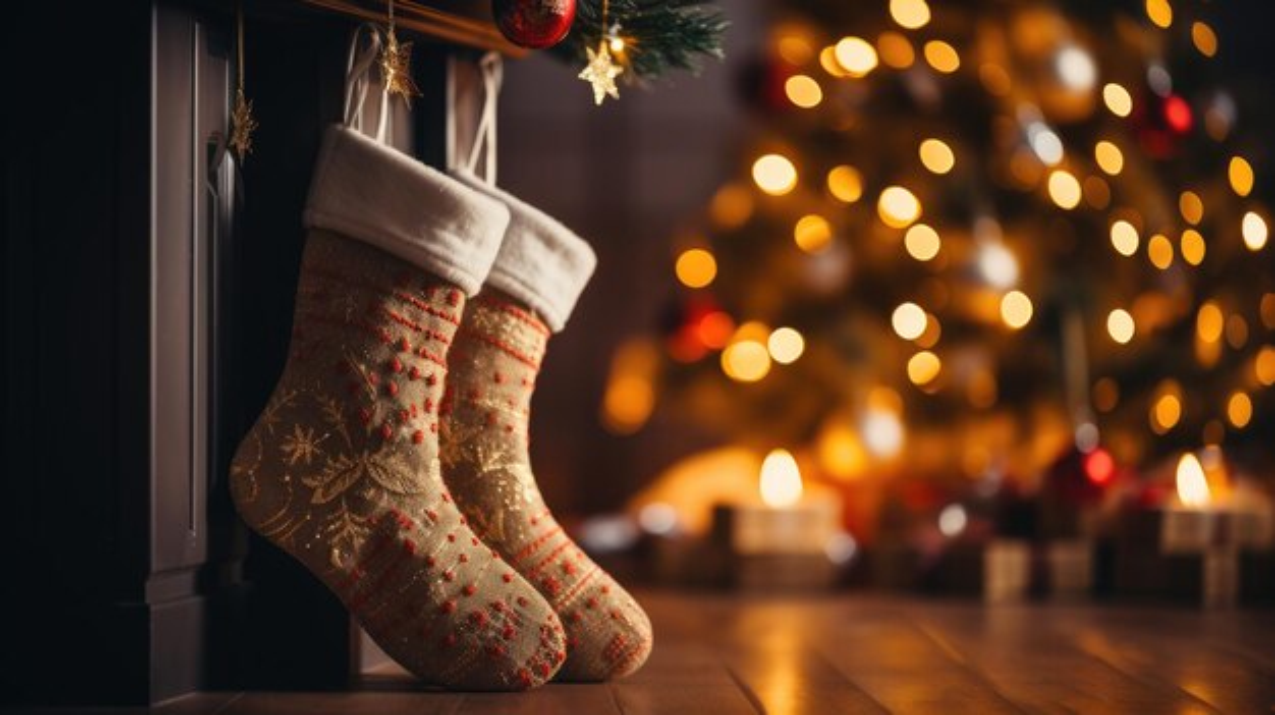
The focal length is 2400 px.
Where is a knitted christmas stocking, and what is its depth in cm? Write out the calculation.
Position in the image: (385, 424)
Edges: (345, 127), (426, 677)
Apparent size = √((426 − 345)² + (677 − 127)²) = 556 px
Physical size ≈ 41.6 cm
Depth = focal length × physical size / apparent size = 2400 × 41.6 / 556 = 179.6 cm
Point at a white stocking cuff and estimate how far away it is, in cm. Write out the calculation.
Position in the image: (404, 208)
Edges: (316, 166), (495, 255)
Apparent size = √((495 − 316)² + (255 − 166)²) = 200 px
Physical size ≈ 15.1 cm
Depth = focal length × physical size / apparent size = 2400 × 15.1 / 200 = 181.2 cm
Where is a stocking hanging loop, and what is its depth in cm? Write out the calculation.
Position in the image: (487, 117)
Edges: (483, 180), (493, 53)
Apparent size = √((493 − 483)² + (180 − 53)²) = 127 px
Physical size ≈ 10.8 cm
Depth = focal length × physical size / apparent size = 2400 × 10.8 / 127 = 204.1 cm
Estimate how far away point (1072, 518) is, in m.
2.777
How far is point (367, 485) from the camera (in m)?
1.793
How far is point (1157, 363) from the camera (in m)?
2.809
